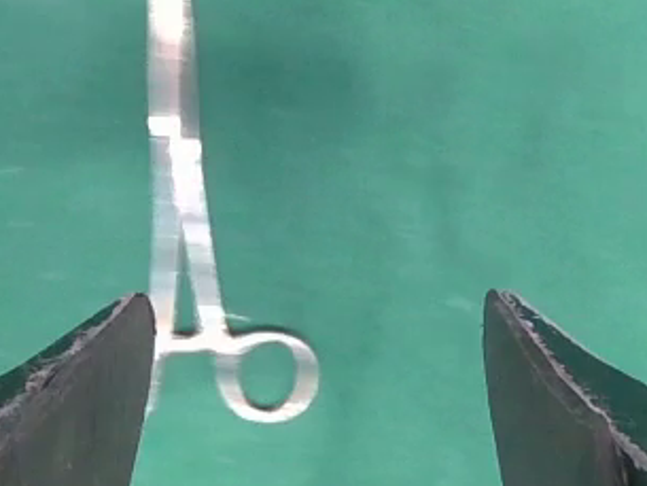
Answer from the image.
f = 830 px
More than 19 centimeters between the camera and pixel (119, 442)? Answer yes or no.
no
More than 10 centimeters between the camera and pixel (363, 289)? Answer yes or no.
yes
More than 7 centimeters between the camera and pixel (147, 370)? Answer yes or no.
yes
More than 30 centimeters between the camera and pixel (155, 51)? Answer yes or no.
no
More than 30 centimeters between the camera and pixel (236, 291)? Answer yes or no.
no
More than 7 centimeters between the camera and pixel (527, 484)? Answer yes or no.
yes
distance from camera to pixel (455, 448)? No need to be exact.
25 centimeters
